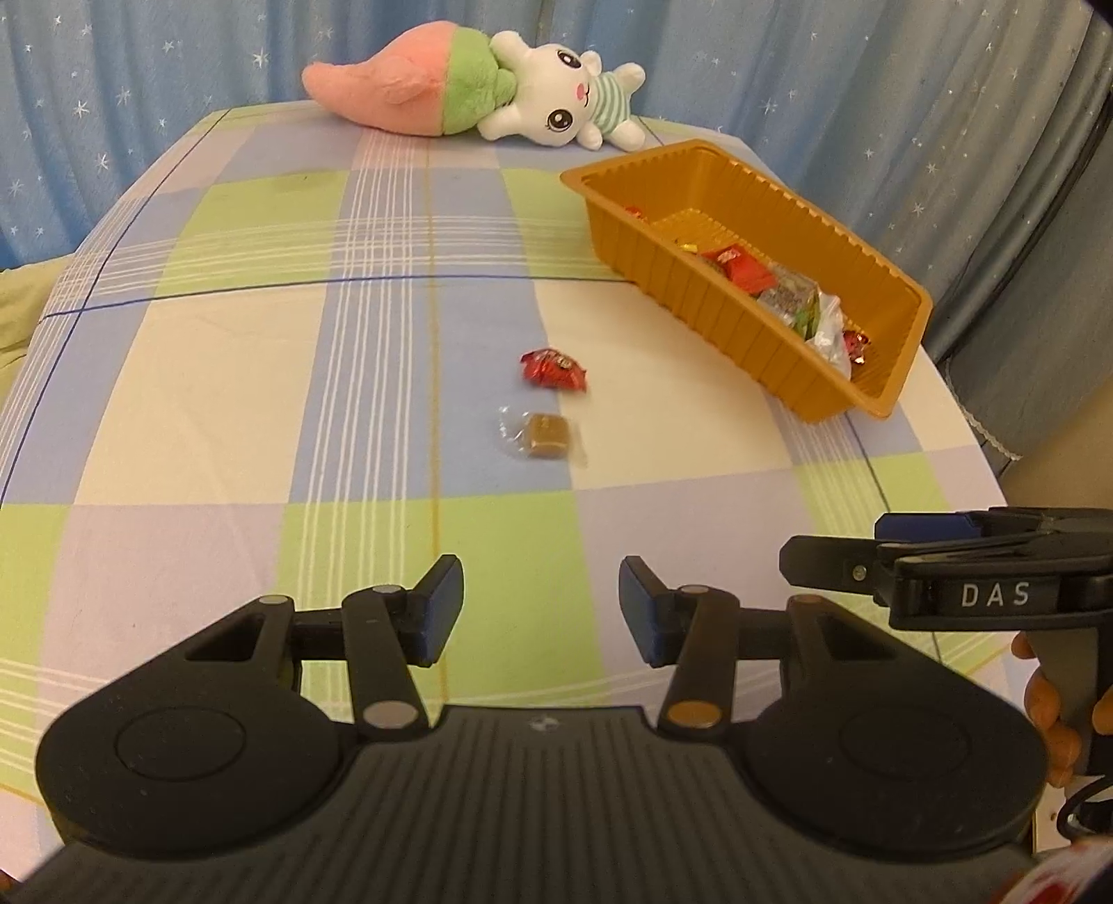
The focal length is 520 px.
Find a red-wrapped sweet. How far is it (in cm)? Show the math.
Pixel: (550, 368)
Endpoints: (522, 364), (585, 372)
Size in pixels = √((585 − 522)² + (372 − 364)²) = 64 px
True size ≈ 3.8 cm
Depth = focal length × true size ÷ size in pixels = 520 × 3.8 ÷ 64 = 30.9 cm
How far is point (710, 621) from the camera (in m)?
0.087
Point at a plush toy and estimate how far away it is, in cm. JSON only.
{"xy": [442, 76], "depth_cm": 40.6}
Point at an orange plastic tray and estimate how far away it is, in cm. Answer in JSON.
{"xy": [697, 196], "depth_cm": 45.6}
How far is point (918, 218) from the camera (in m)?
0.933
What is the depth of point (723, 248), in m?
0.394
